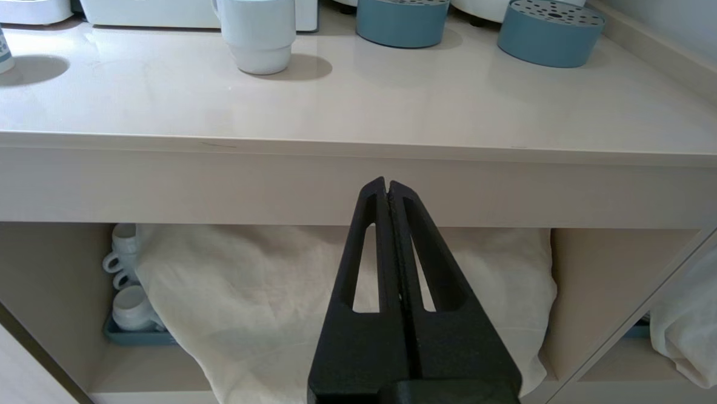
Q: Compare the depth of the spot at pixel [25, 34] and the spot at pixel [75, 79]. Which is farther?
A: The spot at pixel [25, 34]
Q: Is the distance from the camera to the spot at pixel [596, 241] smaller than the distance from the camera to the spot at pixel [628, 85]?
A: Nope
Q: From the viewpoint of this shot, is the spot at pixel [43, 84] under 200 mm away?
A: Nope
Q: From where this photo was taken, how far away is the spot at pixel [136, 283]?
A: 685 mm
Q: the depth at the spot at pixel [112, 247]?
A: 662 mm
Q: Tell me the distance between the spot at pixel [136, 283] and the spot at pixel [628, 85].
A: 789 mm
Q: Please give distance of the spot at pixel [596, 241] from the spot at pixel [43, 84].
A: 729 mm
